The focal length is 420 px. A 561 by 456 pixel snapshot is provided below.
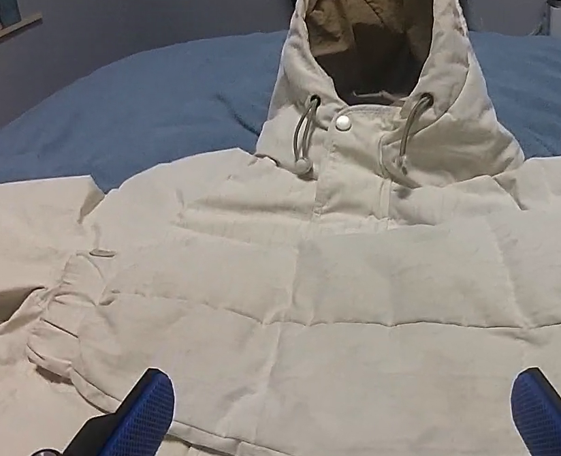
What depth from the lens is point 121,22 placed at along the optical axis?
6.415ft

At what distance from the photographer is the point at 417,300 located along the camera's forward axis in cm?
23.2

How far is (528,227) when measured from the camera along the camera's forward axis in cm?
25.2

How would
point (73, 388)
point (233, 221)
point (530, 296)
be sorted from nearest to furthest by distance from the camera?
point (530, 296) → point (73, 388) → point (233, 221)

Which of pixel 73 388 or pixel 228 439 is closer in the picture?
pixel 228 439

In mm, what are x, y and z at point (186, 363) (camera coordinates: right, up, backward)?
(-56, -76, -230)

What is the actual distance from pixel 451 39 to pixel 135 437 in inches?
13.73

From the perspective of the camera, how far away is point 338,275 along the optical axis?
268 mm

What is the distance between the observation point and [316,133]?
0.39 metres

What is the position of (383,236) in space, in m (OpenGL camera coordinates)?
(0.071, -0.006, -0.284)

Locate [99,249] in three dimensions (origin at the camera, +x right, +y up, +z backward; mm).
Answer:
(-171, -17, -370)

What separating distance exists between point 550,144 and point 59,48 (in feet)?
6.76

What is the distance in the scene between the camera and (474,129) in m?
0.31

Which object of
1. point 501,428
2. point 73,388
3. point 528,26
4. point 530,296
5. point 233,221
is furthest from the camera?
point 528,26

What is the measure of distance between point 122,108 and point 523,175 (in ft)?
2.25

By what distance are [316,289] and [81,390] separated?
0.17 metres

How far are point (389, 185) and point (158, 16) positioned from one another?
213.5 cm

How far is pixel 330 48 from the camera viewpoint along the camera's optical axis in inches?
18.14

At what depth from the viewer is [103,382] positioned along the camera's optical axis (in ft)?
0.77

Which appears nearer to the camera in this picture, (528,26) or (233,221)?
(233,221)

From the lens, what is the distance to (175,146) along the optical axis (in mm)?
543

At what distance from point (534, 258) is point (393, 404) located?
12.9 cm

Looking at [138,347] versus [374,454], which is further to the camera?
[138,347]
